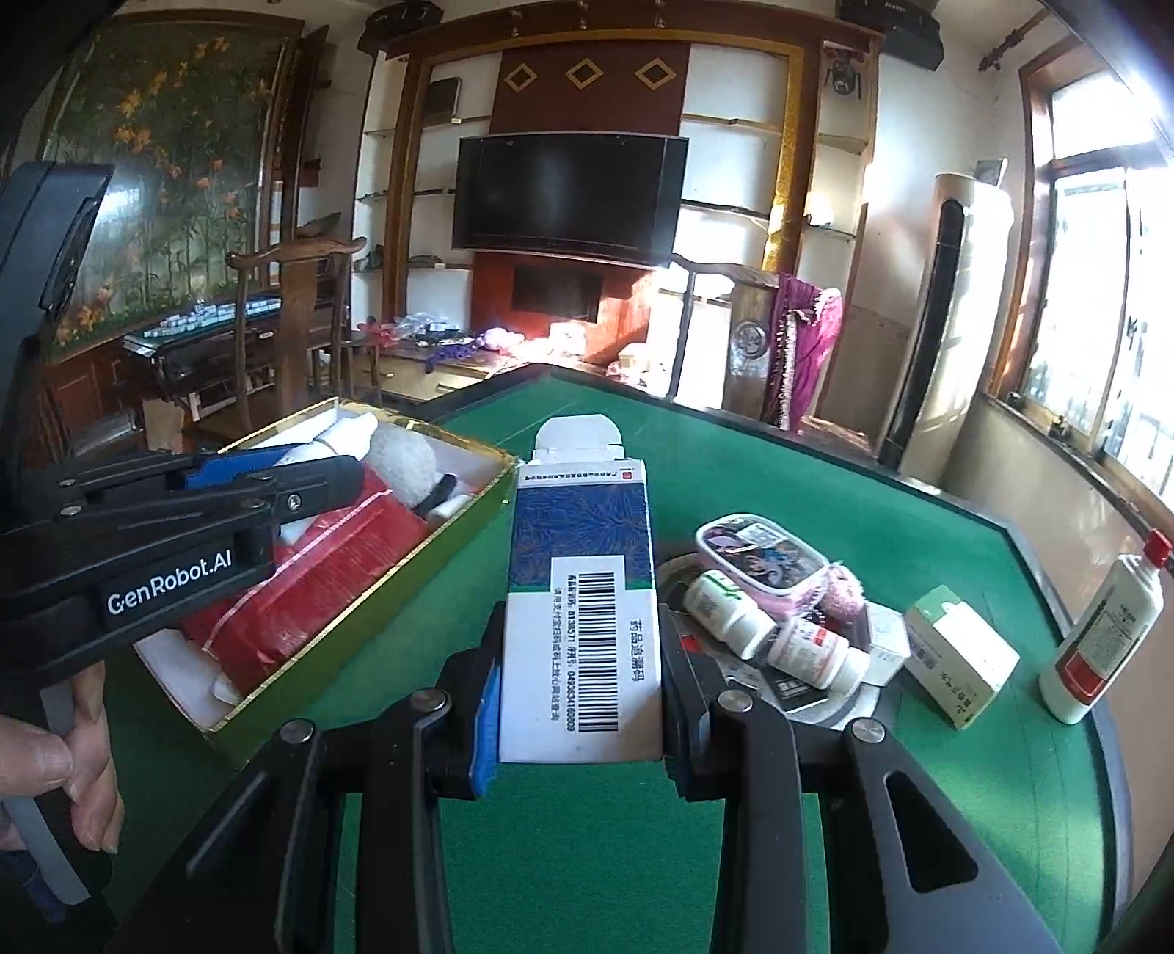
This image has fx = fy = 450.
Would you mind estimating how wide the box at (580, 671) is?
1.3in
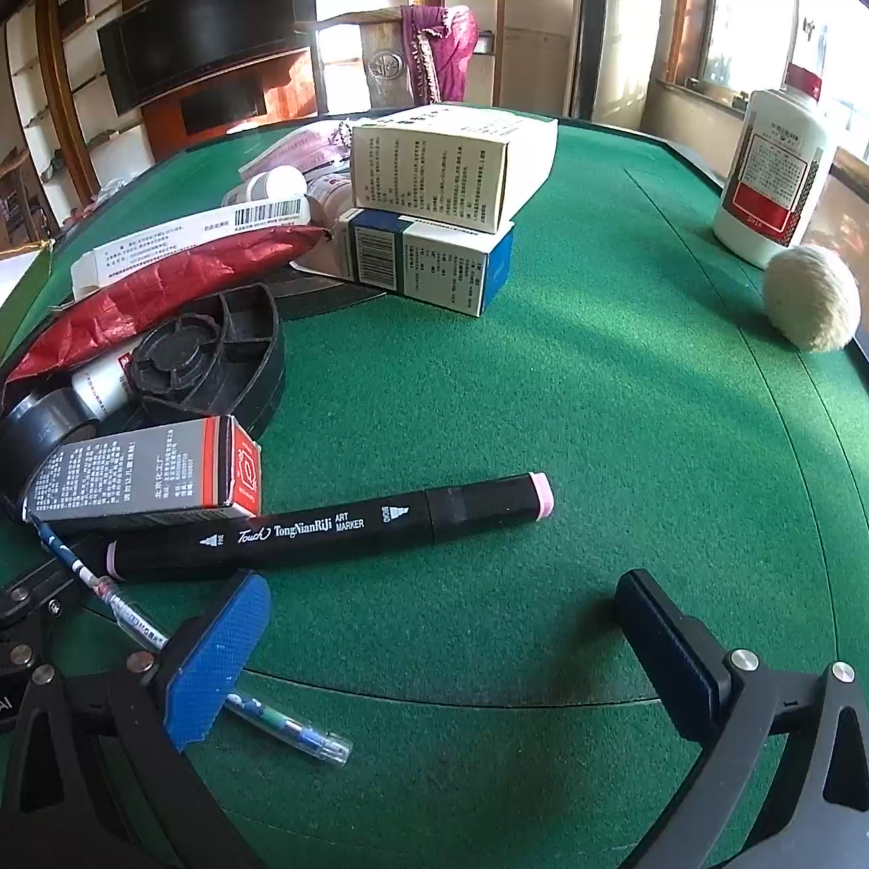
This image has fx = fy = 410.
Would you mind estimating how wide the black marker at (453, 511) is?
0.5in
